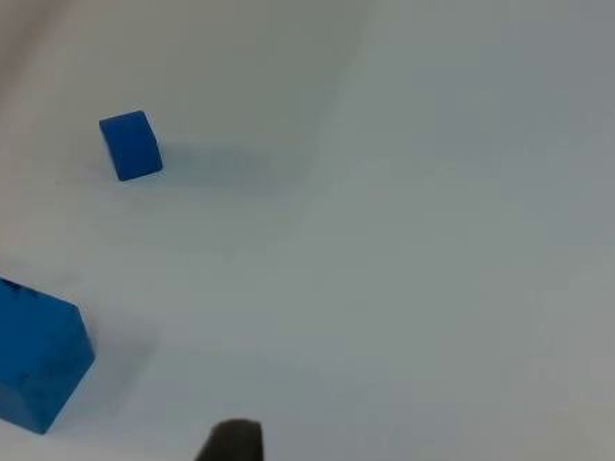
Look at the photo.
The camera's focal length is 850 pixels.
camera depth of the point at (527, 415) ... 42.6 cm
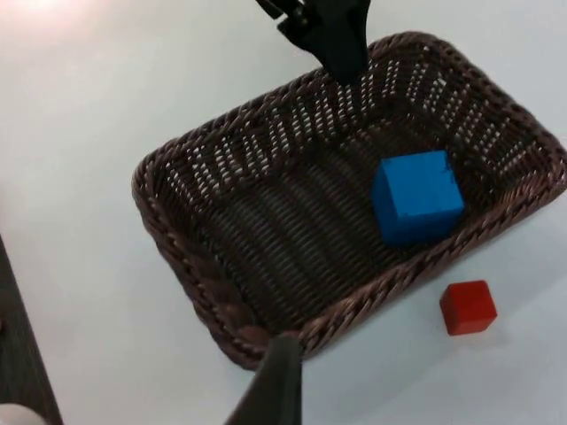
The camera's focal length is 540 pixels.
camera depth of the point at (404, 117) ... 49.6 cm
